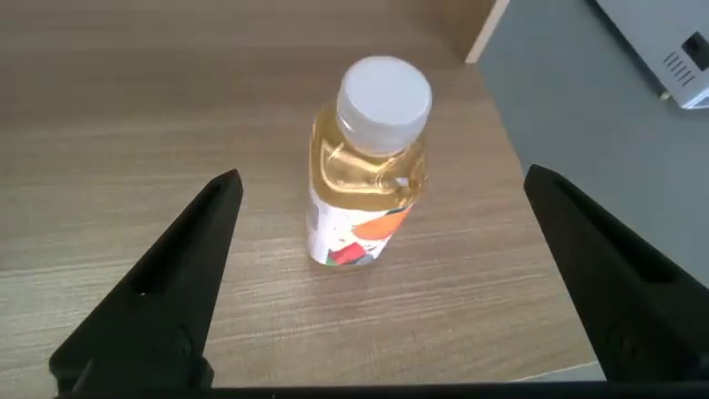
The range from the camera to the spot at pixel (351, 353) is 11 inches.
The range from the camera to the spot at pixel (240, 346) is 10 inches.
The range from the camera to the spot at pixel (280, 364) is 10 inches.
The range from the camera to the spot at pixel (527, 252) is 13 inches.
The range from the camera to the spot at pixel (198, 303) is 3 inches.
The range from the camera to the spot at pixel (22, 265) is 10 inches.
